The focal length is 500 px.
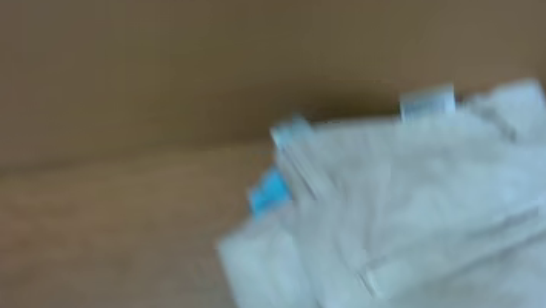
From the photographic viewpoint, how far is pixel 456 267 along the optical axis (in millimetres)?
227

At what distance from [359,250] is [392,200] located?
1.48 inches

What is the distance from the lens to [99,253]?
12.60 inches

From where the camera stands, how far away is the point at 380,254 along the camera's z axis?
235 millimetres

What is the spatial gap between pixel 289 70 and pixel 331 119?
67mm

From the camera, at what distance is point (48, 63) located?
0.263m

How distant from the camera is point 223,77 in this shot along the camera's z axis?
0.296 metres

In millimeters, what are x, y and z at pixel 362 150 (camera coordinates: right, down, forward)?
(52, -2, 290)

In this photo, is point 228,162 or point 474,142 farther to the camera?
point 228,162

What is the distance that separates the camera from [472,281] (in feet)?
0.728

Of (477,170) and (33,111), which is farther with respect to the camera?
(33,111)

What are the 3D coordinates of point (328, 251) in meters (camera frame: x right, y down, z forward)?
(0.027, 0.047, 0.239)

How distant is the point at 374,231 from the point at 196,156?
0.507 feet

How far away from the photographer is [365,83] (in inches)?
12.60

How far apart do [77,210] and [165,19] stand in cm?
15.7

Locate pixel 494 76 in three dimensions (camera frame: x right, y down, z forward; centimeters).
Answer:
(14.8, -5.2, 33.1)

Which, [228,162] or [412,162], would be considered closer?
[412,162]

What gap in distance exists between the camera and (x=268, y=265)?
24.6cm

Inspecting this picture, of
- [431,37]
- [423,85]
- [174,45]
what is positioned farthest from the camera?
[423,85]

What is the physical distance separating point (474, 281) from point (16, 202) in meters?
0.294

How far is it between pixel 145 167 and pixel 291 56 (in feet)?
0.441

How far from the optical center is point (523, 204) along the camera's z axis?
0.831 feet

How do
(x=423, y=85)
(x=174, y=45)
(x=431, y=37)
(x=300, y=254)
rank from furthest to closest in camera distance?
(x=423, y=85), (x=431, y=37), (x=174, y=45), (x=300, y=254)
